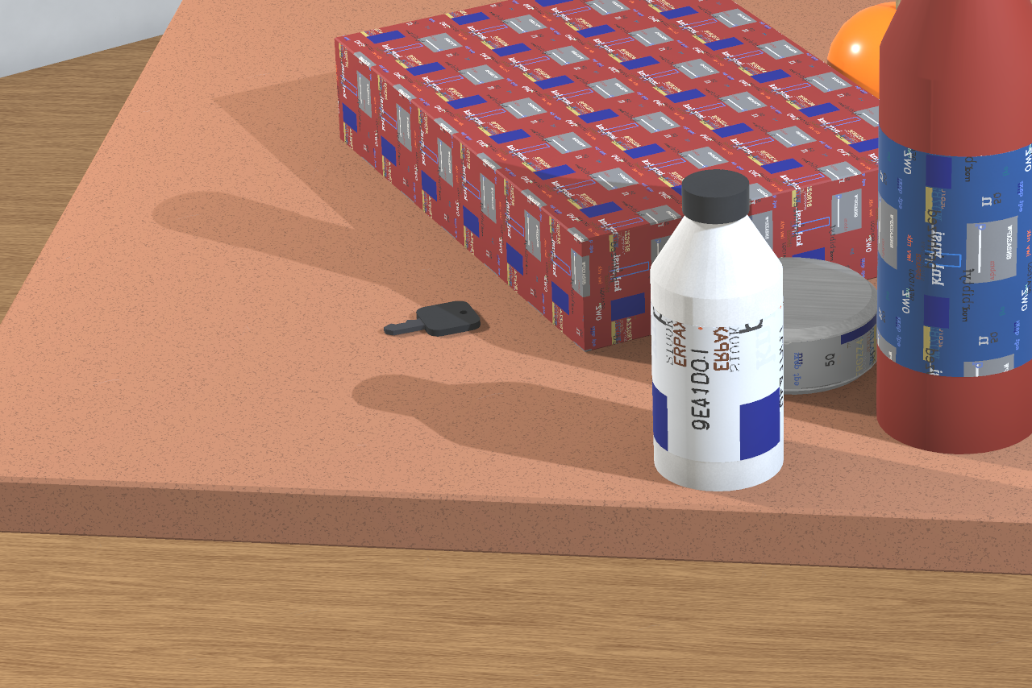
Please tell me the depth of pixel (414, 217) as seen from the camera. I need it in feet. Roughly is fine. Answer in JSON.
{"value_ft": 7}
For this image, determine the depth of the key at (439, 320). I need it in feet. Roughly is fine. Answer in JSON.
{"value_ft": 6}
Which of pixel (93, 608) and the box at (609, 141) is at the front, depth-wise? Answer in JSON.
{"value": "box at (609, 141)"}
